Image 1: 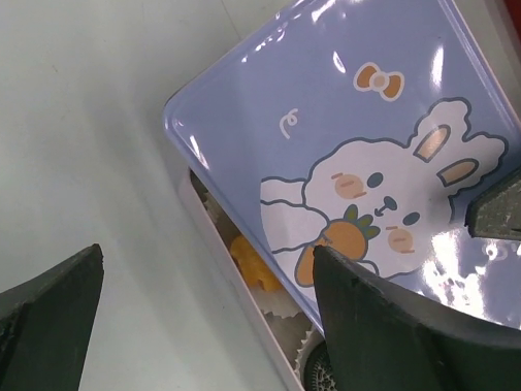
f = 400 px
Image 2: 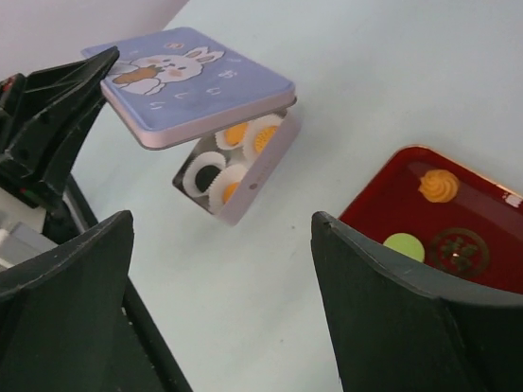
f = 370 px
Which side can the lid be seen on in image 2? left
